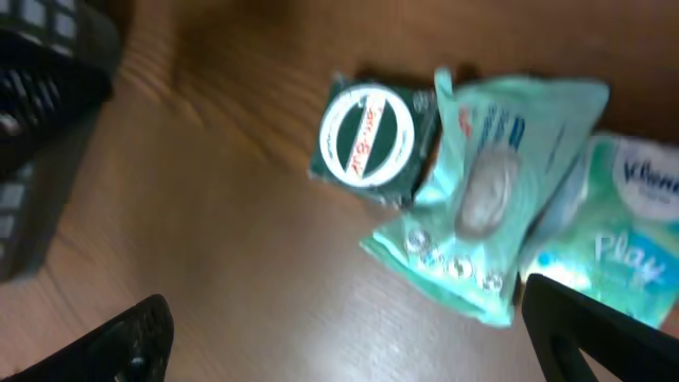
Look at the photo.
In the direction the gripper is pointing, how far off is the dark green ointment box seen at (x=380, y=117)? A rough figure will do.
12 cm
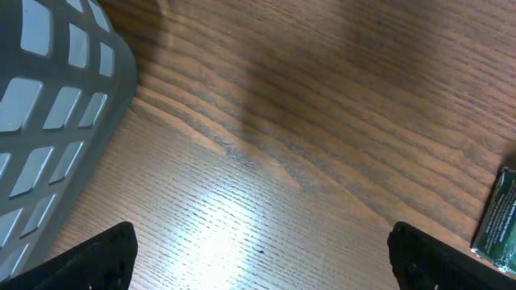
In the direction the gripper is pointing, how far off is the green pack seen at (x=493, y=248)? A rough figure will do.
5 cm
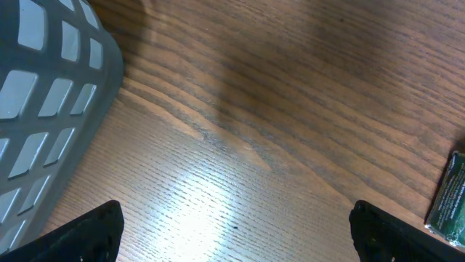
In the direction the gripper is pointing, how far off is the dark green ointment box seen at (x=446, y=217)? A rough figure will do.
6 cm
